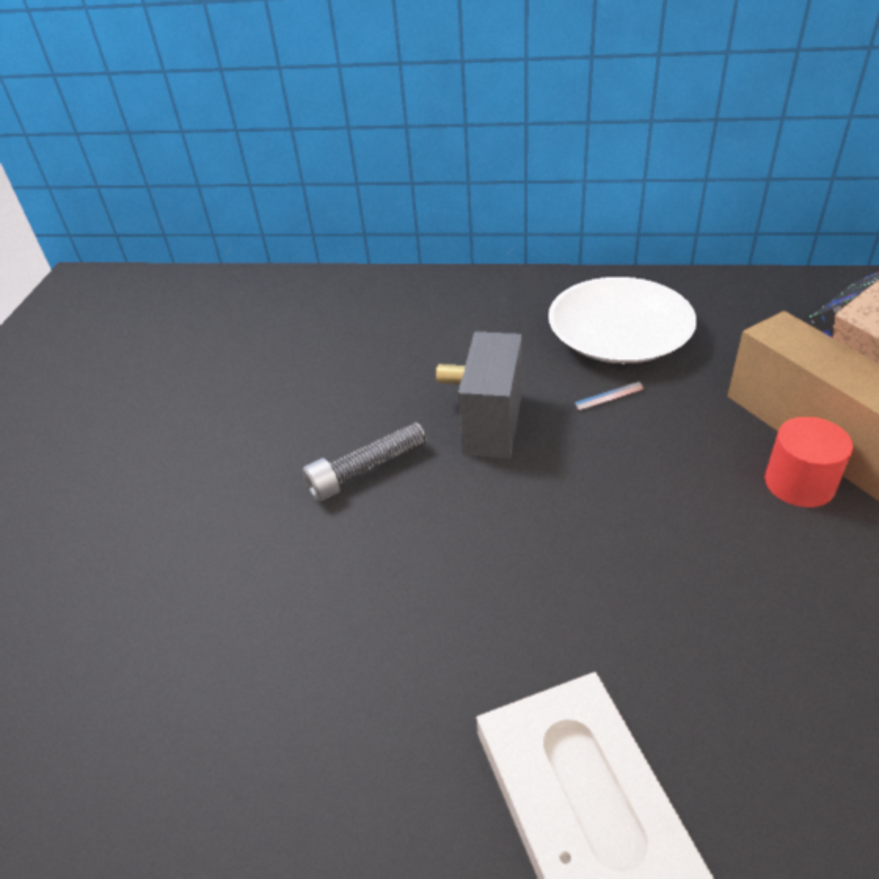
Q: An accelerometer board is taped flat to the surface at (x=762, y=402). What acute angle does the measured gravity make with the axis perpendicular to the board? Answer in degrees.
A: 90
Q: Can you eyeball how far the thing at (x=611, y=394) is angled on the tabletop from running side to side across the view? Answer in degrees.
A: 21
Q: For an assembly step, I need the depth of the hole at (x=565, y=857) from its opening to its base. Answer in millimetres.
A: 4
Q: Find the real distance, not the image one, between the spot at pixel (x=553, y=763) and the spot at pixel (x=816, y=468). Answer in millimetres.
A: 232
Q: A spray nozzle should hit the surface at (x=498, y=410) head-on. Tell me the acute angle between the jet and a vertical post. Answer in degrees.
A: 90
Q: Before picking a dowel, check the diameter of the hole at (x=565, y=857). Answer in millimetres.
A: 5
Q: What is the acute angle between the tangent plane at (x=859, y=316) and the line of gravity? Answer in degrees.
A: 71
